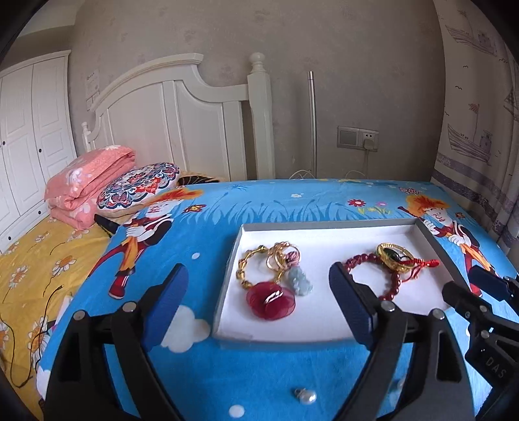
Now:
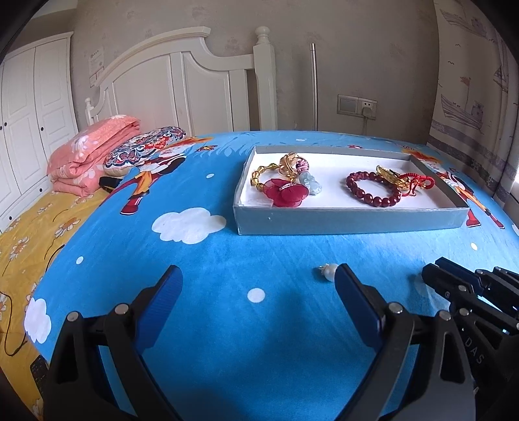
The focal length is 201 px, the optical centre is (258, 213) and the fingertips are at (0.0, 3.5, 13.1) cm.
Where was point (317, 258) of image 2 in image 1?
[296, 378]
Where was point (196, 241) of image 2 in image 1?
[181, 350]
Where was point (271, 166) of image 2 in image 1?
[259, 249]
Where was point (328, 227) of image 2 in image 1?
[311, 348]
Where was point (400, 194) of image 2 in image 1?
[400, 281]
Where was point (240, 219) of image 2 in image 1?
[221, 342]
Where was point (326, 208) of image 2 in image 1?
[309, 340]
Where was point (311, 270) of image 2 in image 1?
[288, 390]
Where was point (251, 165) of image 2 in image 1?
[238, 251]
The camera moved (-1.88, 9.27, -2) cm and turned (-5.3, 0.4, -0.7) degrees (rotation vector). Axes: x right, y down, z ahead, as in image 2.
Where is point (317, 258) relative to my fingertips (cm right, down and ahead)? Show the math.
Match in image 1: (296, 378)
Lens distortion: too large to triangulate
Depth by eye ≈ 15.9 cm
Right of the camera ≈ 4.8 cm
Down from the camera ≈ 3.7 cm
Offset = (right, down, depth) - fingertips = (4.8, 3.7, 15.9) - (0.0, 3.5, 13.1) = (4.8, 0.2, 2.8) cm
Is that point where the fingertips would close? no
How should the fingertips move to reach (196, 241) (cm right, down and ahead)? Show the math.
Match in image 1: (181, 350)
Lens distortion: too large to triangulate
Depth by eye ≈ 18.4 cm
Right of the camera ≈ -6.0 cm
Down from the camera ≈ 2.7 cm
Offset = (right, down, depth) - fingertips = (-6.0, 2.7, 18.4) - (0.0, 3.5, 13.1) = (-6.0, -0.8, 5.3) cm
Is that point where the fingertips would close? no
